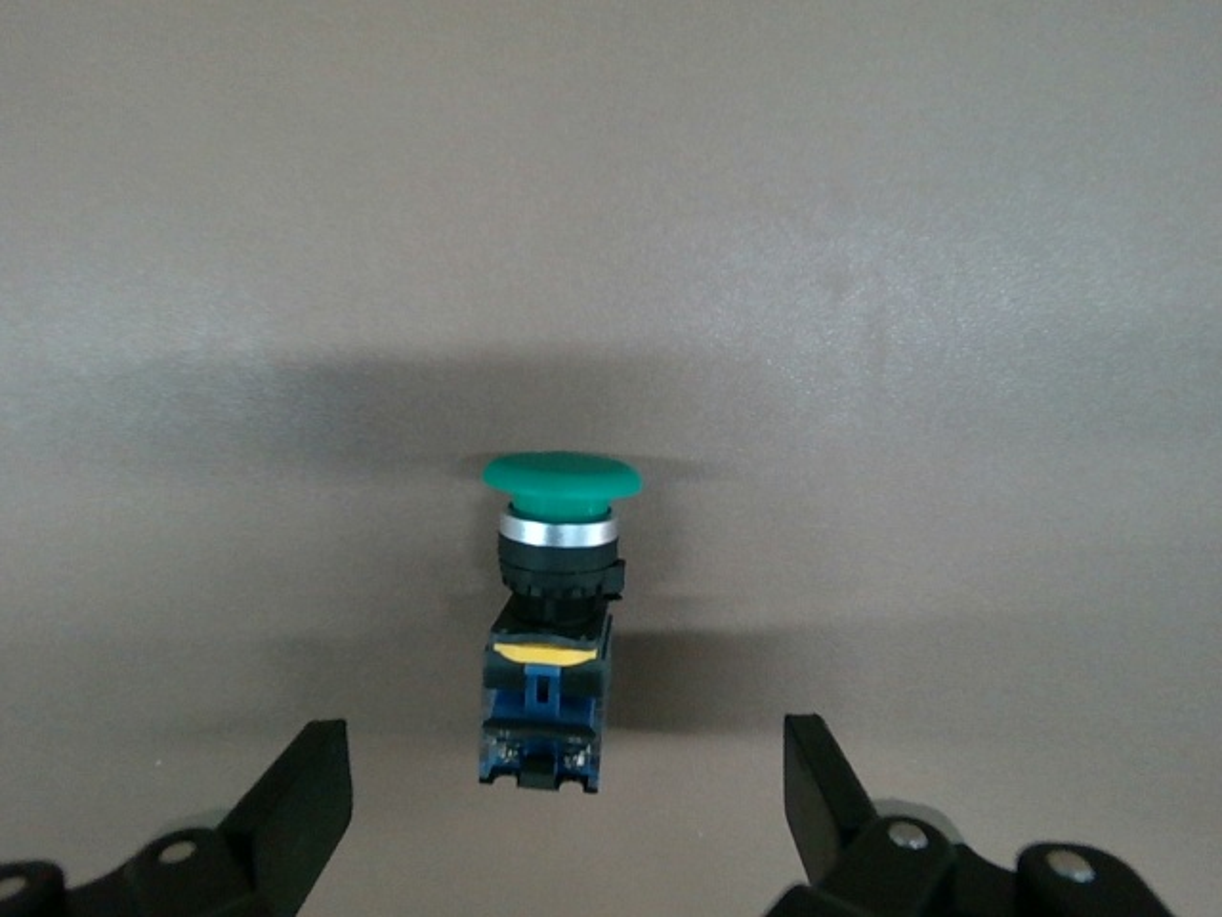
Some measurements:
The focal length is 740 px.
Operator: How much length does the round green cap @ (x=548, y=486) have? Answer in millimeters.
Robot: 36 mm
